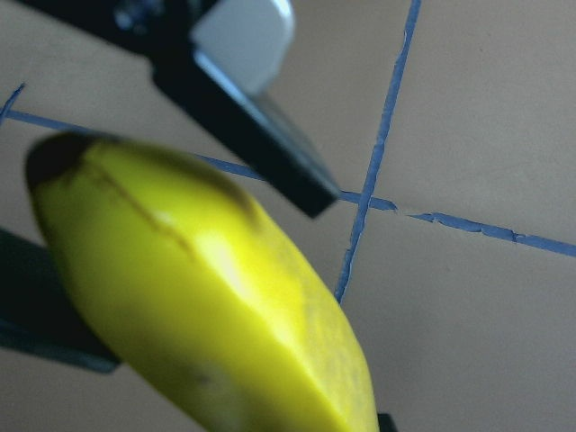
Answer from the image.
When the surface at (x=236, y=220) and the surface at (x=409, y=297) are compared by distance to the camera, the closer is the surface at (x=236, y=220).
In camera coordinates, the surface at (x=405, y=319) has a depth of 335 mm.
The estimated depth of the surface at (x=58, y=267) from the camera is 80 mm.
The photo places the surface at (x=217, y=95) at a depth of 65 mm.
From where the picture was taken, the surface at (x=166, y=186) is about 80 mm away.
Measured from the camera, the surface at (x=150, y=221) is 74 mm away.
